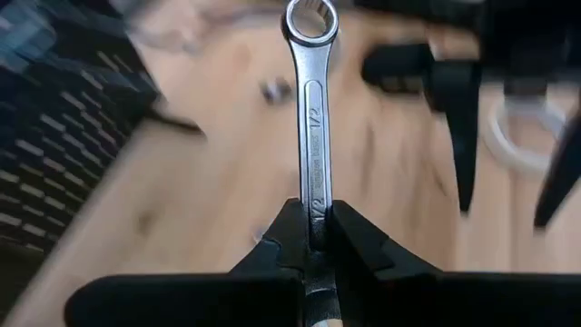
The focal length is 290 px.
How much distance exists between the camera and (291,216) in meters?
0.089

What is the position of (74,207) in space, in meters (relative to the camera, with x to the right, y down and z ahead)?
(-0.221, 0.042, 0.295)

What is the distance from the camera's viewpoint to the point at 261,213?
12.09 inches

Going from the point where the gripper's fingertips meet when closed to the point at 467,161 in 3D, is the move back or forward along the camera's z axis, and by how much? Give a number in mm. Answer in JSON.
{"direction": "forward", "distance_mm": 53}

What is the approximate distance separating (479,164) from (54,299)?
45.2cm

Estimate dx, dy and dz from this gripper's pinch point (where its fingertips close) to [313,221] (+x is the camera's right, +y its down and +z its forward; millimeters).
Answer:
(-3, 0, -7)

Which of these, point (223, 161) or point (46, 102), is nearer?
point (46, 102)

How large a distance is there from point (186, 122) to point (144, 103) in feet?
0.168

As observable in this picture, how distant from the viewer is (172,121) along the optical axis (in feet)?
1.215

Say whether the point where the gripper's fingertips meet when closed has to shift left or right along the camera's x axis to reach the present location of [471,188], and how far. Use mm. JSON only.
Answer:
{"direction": "right", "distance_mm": 89}

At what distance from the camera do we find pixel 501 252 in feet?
0.918

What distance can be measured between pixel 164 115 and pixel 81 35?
13.8cm

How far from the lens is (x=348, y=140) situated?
349 mm

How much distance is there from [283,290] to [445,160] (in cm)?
34.4

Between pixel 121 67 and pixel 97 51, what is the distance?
0.032m

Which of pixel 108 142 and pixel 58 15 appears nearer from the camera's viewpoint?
pixel 58 15

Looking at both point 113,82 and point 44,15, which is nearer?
point 44,15

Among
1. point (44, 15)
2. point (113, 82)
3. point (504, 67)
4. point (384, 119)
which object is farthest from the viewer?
point (384, 119)

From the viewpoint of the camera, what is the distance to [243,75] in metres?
0.408

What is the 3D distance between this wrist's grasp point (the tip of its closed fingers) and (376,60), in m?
0.128

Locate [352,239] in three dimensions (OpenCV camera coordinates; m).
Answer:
(0.015, 0.018, 0.074)

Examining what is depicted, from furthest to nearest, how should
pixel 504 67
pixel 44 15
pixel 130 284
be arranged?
1. pixel 44 15
2. pixel 504 67
3. pixel 130 284

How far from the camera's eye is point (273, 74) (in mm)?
406

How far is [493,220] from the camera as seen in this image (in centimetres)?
29.6

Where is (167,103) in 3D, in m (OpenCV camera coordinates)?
(-0.166, -0.084, 0.387)

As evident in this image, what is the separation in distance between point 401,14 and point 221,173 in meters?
0.377

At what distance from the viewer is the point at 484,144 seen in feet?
1.115
